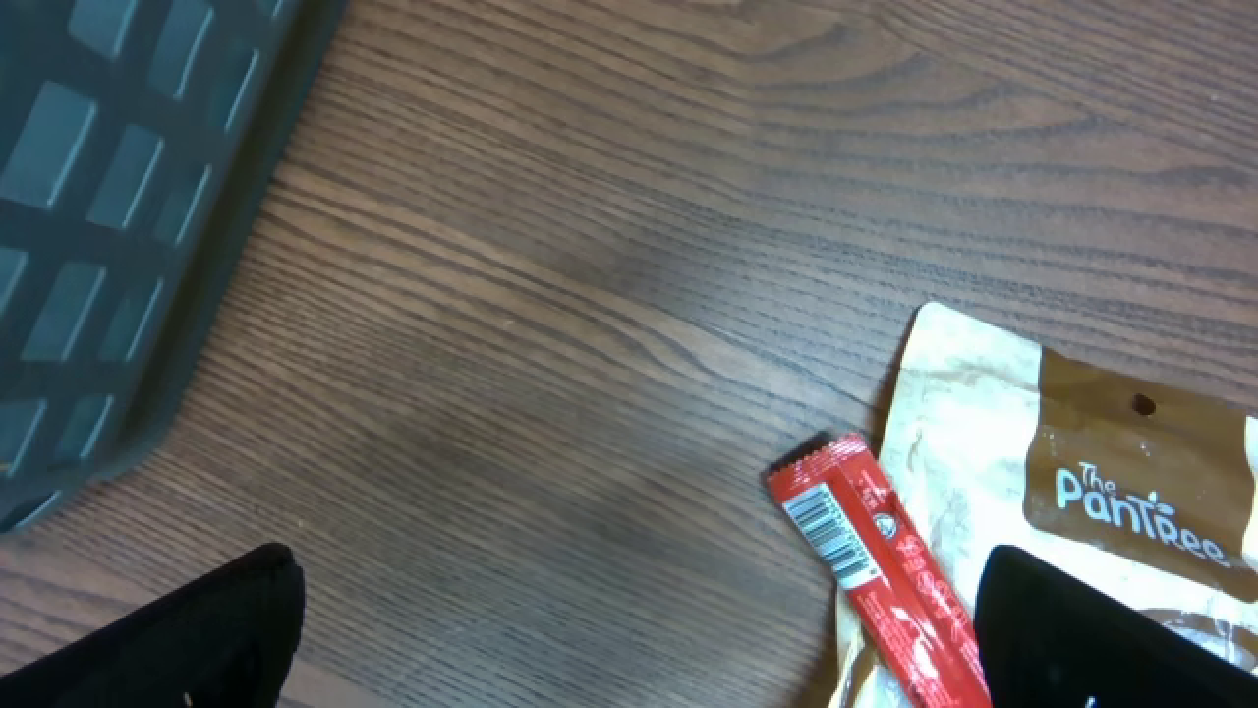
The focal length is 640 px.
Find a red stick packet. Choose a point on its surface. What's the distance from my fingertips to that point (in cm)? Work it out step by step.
Where the fingertips would meet: at (625, 582), depth ≈ 9.5 cm
Red stick packet: at (832, 490), depth ≈ 20.6 cm
Ahead = object depth - fingertip depth = 20.6 - 9.5 = 11.1 cm
Right of the fingertips ≈ 6.6 cm
Down from the fingertips ≈ 1.0 cm
Total distance = √(ahead² + right² + down²) = √(11.1² + 6.6² + 1.0²) = 13.0 cm
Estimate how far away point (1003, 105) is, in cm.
22.6
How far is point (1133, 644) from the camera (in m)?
0.068
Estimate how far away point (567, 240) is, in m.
0.227
